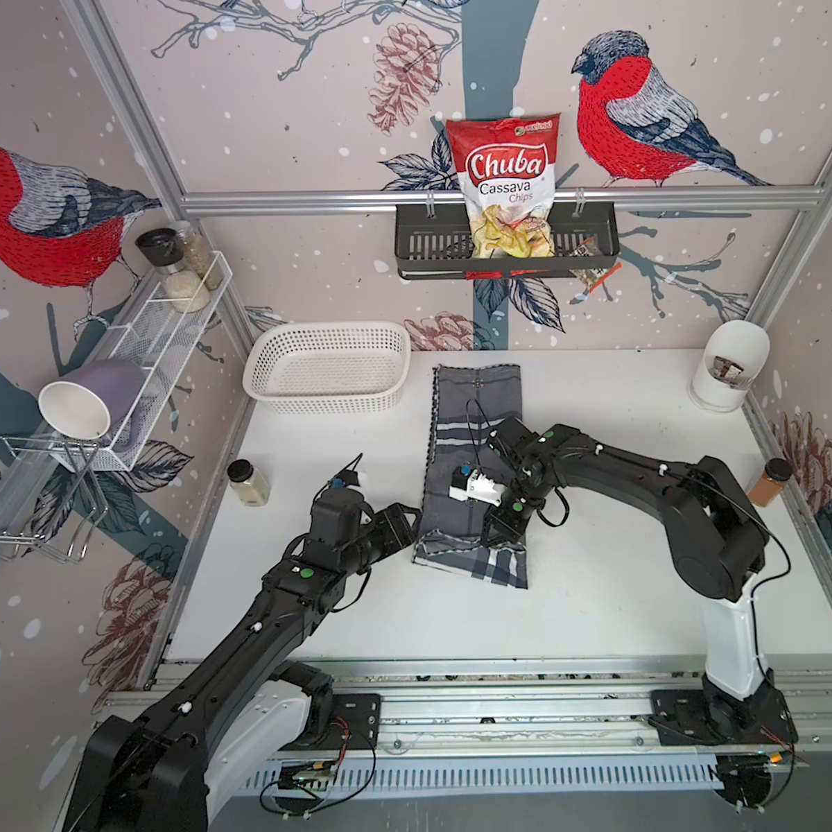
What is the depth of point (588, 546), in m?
0.934
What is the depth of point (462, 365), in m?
1.221
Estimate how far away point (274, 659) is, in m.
0.534
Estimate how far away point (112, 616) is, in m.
0.793
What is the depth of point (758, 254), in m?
1.098
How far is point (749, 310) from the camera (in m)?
1.173
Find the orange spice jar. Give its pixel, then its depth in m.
(773, 482), 0.917 m
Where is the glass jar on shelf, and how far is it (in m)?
(199, 257), 0.869 m
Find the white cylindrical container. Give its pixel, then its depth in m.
(736, 351), 1.079 m
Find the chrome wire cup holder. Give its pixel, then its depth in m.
(41, 497), 0.675 m
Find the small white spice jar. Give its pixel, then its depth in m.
(249, 485), 0.931 m
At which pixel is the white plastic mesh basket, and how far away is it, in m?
(331, 367), 1.221 m
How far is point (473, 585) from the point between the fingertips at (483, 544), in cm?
7.5
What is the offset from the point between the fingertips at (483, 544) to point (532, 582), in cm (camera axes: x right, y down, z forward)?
8.6, 6.9, 1.2
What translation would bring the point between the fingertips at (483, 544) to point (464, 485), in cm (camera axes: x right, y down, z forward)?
-3.3, -11.1, -5.2
